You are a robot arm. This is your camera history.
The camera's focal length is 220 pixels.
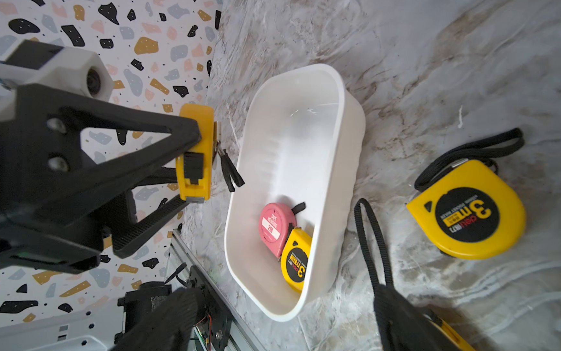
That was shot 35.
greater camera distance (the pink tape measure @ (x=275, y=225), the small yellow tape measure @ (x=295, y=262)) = the pink tape measure
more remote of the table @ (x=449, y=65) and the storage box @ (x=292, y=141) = the storage box
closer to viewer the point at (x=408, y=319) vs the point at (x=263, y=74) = the point at (x=408, y=319)
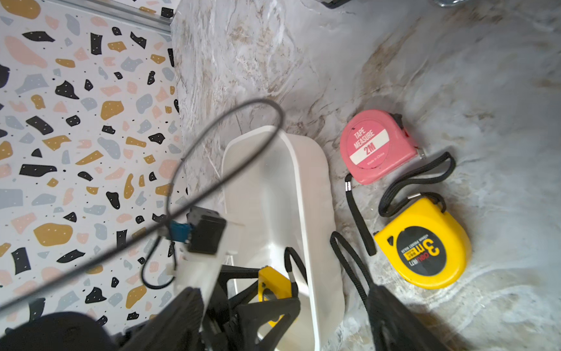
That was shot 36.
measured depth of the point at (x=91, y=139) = 23.2 inches
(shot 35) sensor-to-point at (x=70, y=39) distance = 20.2 inches
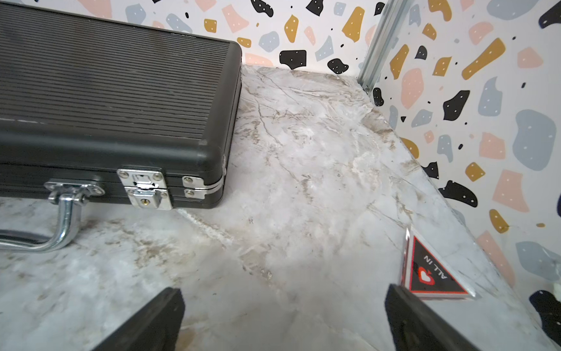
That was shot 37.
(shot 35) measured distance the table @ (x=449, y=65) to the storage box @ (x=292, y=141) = 7.7 inches
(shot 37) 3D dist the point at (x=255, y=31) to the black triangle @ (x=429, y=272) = 16.8 inches
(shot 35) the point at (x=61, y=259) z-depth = 4.9 inches
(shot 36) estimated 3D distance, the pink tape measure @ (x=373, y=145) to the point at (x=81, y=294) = 30.6 inches
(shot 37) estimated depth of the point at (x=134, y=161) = 5.6 inches
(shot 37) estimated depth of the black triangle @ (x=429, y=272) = 7.2 inches
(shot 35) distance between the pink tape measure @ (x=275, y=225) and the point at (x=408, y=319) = 9.0 inches
